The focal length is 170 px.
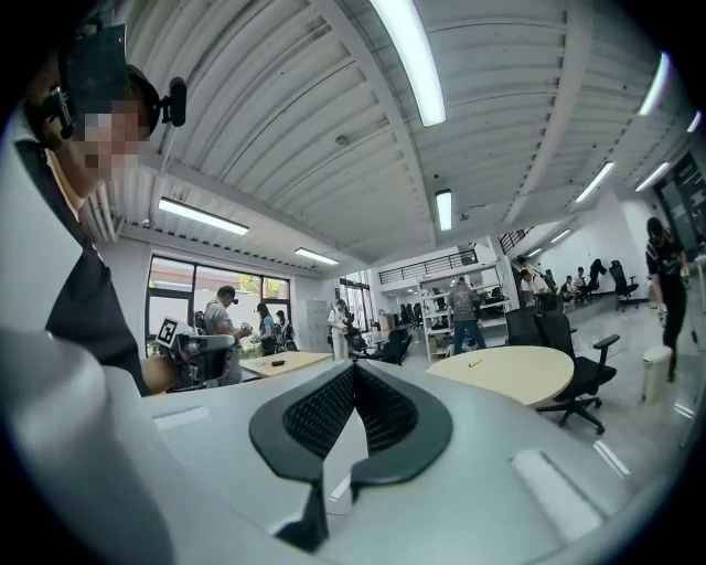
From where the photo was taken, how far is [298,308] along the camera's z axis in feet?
14.974

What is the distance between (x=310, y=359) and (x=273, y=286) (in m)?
3.103

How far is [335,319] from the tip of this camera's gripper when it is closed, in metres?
3.872

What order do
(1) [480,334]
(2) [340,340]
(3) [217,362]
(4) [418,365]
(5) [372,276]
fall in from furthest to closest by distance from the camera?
(5) [372,276] > (2) [340,340] > (4) [418,365] > (1) [480,334] > (3) [217,362]

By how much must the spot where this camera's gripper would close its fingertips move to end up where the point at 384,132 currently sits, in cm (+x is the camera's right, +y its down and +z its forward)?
(28.8, -151.2, 122.7)

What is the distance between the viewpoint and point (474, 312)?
255.0 centimetres

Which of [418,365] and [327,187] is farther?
[418,365]

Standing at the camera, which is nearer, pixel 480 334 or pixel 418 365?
pixel 480 334

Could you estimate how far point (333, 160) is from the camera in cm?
162.3

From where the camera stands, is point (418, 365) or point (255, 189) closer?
point (255, 189)

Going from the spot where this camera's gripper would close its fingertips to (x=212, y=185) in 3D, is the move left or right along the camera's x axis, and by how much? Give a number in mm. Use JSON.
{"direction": "left", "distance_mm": 1676}

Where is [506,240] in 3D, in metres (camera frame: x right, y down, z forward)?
(7.399, -1.917, 6.409)

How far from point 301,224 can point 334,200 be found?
784mm

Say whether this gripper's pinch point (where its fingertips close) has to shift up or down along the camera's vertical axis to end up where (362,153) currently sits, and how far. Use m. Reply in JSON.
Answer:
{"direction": "up", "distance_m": 1.432}

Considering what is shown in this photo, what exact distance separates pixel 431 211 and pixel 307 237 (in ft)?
7.523

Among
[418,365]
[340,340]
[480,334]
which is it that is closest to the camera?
[480,334]

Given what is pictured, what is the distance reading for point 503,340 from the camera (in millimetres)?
2854

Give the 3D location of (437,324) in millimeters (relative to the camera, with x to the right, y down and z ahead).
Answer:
(1942, 1102, 3678)

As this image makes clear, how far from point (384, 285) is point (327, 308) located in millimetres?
2476

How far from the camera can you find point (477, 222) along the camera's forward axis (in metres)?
3.391

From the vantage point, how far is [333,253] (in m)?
4.403

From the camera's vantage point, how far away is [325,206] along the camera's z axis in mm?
2455

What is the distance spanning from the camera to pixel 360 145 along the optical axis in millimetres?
1461

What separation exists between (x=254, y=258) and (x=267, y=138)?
10.370ft

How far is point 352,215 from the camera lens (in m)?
2.806

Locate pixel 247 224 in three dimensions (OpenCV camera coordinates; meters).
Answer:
(-1.849, -0.928, 2.468)

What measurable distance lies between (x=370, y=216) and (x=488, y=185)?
2140 millimetres
